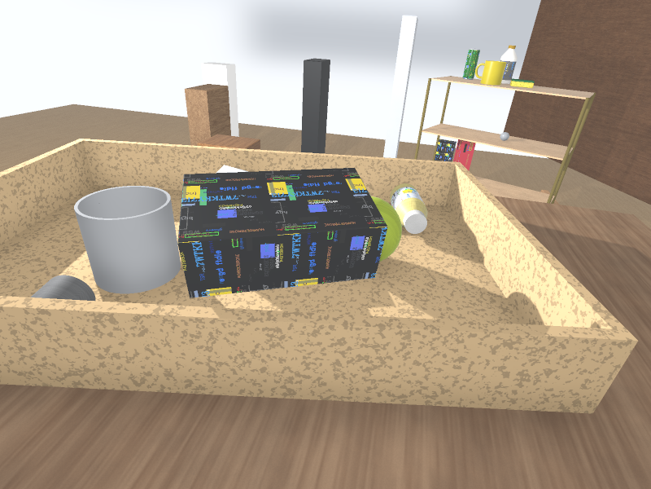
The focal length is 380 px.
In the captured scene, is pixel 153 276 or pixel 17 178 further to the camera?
pixel 17 178

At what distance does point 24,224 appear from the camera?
47.6cm

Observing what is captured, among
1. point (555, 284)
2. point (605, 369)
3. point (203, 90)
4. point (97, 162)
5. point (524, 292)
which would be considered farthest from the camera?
point (203, 90)

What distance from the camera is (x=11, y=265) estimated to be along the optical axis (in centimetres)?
40.8

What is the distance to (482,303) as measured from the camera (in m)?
0.399

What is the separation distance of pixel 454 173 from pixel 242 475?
509 millimetres

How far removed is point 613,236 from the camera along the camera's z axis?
1.869ft

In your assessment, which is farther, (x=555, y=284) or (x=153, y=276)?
(x=153, y=276)

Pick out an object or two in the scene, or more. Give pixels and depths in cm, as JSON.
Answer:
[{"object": "bottle", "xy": [409, 208], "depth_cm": 51.7}, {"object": "mug", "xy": [129, 240], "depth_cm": 35.2}, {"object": "box", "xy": [277, 230], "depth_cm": 29.2}]

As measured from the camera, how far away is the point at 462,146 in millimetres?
1905

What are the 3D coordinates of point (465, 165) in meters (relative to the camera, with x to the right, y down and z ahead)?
(0.723, -0.411, 1.952)

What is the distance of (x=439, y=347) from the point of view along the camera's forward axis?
258 mm

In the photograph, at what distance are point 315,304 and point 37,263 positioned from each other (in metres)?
0.310

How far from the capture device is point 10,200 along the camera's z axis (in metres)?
0.451

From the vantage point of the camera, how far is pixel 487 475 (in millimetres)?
243

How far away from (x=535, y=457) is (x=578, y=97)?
5.391 ft

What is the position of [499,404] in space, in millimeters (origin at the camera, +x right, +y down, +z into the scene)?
(132, 121, 286)

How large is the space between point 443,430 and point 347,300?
15.5 centimetres
